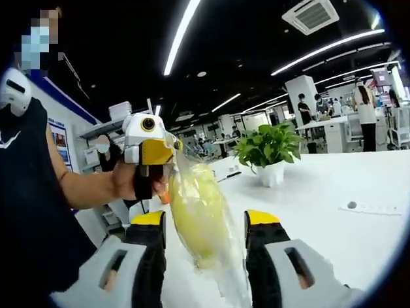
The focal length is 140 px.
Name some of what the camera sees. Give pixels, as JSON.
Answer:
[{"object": "poster", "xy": [63, 138]}]

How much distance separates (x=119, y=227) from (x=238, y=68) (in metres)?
4.482

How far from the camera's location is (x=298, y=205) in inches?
16.11

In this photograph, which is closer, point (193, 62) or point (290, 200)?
point (290, 200)

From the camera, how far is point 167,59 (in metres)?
2.002

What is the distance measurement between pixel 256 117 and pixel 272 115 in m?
0.666

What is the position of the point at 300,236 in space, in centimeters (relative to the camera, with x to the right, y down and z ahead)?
(27.1, 23.8, 27.0)

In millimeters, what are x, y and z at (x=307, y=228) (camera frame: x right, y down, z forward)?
(305, 225, 281)

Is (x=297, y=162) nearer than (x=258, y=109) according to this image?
Yes

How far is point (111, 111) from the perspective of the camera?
6.188ft

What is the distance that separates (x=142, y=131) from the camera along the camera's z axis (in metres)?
0.210

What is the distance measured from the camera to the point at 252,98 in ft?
16.870

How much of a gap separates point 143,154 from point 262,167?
605 mm

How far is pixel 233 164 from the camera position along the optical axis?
137.0 cm

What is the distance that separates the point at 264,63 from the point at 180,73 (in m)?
2.281

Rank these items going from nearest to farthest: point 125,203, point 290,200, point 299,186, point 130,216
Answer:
point 290,200 → point 299,186 → point 130,216 → point 125,203

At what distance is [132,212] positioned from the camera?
1058 mm

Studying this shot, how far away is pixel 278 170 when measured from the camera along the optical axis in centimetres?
61.2
